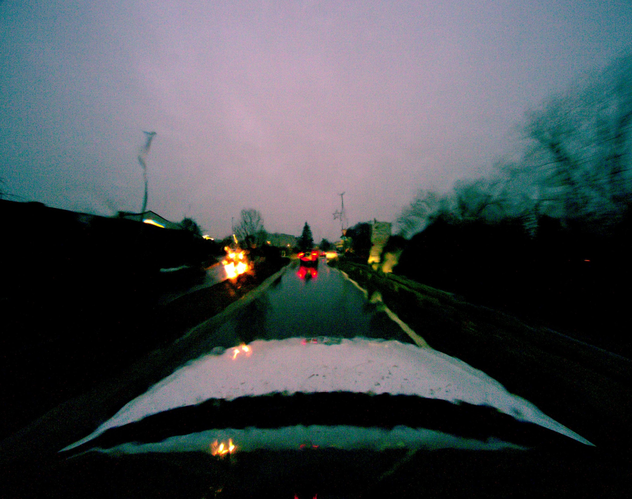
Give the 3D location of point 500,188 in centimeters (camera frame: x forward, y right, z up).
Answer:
(767, 585, 190)

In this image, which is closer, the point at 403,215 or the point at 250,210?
the point at 250,210

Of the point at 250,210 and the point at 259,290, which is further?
the point at 250,210

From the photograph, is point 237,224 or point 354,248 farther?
point 354,248

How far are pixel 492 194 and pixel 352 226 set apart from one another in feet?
65.1

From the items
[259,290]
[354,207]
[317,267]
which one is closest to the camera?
[259,290]

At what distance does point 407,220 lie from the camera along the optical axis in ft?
51.7

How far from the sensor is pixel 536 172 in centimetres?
738

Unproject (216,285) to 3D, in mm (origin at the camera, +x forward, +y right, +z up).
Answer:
(9107, -4003, -1426)

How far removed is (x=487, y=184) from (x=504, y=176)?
1.61 feet

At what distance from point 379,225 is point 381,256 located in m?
1.68

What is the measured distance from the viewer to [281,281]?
19.7 meters

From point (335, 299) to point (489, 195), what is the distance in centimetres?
1999

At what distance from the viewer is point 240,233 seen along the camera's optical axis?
38.3 feet

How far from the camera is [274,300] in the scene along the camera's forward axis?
7074mm

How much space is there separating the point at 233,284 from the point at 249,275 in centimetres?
251

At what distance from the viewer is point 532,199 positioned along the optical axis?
8334 millimetres

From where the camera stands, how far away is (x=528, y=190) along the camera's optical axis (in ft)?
26.5

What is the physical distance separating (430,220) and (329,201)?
19.9 m

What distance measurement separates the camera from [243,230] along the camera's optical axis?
1197 cm

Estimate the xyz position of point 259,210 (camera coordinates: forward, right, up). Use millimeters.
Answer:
(12003, -3117, 1903)

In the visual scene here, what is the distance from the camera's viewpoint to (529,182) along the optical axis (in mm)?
7841

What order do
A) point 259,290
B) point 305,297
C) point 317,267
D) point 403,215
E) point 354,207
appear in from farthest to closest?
point 354,207 > point 317,267 > point 403,215 > point 259,290 > point 305,297
